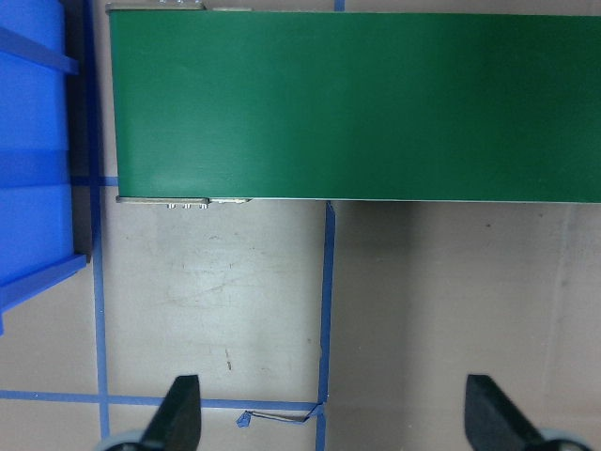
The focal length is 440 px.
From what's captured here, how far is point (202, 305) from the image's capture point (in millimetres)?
461

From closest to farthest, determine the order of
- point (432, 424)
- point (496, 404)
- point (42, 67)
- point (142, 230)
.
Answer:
point (496, 404) → point (42, 67) → point (142, 230) → point (432, 424)

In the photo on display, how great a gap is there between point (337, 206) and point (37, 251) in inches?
10.98

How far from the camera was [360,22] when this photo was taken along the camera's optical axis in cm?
35.2

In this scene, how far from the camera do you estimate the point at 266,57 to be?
1.170 feet

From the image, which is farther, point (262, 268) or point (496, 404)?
point (262, 268)

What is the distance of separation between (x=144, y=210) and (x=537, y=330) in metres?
0.430

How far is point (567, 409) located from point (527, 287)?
150 millimetres

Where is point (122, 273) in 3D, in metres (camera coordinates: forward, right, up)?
(0.457, -0.189, -0.049)

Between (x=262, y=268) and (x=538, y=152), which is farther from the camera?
(x=262, y=268)

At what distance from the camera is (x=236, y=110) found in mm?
363

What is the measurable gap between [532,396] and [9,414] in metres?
0.579

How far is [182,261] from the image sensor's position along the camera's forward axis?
0.454 m

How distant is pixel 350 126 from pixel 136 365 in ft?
1.114

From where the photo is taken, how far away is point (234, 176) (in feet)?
1.214

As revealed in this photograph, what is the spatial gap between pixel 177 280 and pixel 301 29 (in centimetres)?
27.4

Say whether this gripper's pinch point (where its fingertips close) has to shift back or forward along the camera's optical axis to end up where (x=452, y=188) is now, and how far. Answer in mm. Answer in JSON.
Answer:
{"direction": "forward", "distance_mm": 210}

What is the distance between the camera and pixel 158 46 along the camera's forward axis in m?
0.355

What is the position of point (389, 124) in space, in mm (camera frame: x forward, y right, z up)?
(364, 72, 86)

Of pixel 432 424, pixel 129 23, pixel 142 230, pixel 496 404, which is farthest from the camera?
pixel 432 424

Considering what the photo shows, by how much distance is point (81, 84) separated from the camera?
42.6 cm

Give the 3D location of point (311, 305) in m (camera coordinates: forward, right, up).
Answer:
(0.460, 0.009, -0.083)

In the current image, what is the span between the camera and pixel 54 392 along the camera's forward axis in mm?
479

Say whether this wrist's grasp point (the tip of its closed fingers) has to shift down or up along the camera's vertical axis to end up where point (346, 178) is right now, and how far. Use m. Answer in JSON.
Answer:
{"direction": "up", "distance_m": 0.099}

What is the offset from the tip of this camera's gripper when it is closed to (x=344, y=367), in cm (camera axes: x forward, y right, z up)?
(31.0, 3.2, -9.4)

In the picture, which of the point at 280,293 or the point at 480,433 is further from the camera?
the point at 280,293

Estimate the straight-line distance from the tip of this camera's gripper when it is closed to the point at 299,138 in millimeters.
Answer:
245
